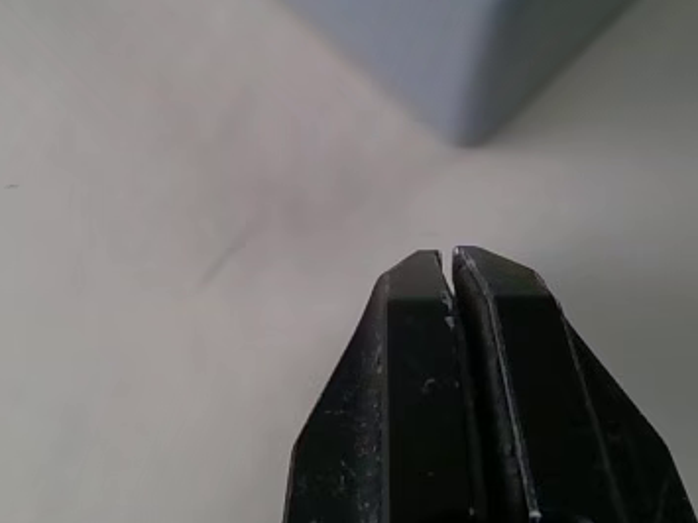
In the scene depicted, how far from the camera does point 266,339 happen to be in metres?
0.109

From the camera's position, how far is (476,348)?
0.074 m

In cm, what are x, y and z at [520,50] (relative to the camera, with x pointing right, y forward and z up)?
(2.1, 9.5, 2.7)

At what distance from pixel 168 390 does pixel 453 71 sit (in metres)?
0.057

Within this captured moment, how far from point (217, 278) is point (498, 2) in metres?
0.055

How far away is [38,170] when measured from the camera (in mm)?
116

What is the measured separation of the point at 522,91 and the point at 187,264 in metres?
0.054

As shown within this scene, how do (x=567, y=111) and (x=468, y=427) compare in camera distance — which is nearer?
(x=468, y=427)

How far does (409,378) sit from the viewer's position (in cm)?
6.8

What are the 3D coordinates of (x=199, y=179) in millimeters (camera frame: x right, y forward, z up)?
(-22, 116, 12)

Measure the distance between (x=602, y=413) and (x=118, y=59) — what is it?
0.301ft

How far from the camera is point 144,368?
0.353ft

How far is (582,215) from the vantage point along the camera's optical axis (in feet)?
0.372

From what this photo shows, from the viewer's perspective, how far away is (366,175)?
0.383 feet

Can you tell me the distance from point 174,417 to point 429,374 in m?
0.049

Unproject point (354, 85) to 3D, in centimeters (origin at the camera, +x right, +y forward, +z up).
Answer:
(0.1, 12.1, 2.8)

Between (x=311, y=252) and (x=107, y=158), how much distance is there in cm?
3.4

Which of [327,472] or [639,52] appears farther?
[639,52]

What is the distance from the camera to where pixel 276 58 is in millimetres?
122

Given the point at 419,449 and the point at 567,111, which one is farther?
the point at 567,111

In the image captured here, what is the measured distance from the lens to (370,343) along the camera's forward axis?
74 millimetres
